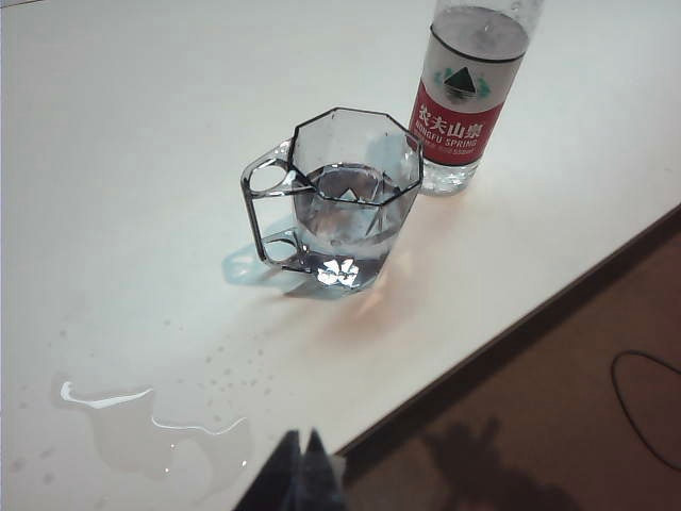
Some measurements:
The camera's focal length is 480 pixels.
What horizontal-and-vertical displacement aligns the gripper with the bottle at pixel <465, 100>? (Unit: centimetres) Leave out the unit. Count right and up as positive.
9, 1
Is the gripper's aim off the mug at pixel <347, 202> by no more than 1 centimetre?
No
Robot, how far forward along the gripper's pointing direction is the mug at pixel <347, 202> from your fingertips? (Unit: centimetres) Leave out the unit.
18
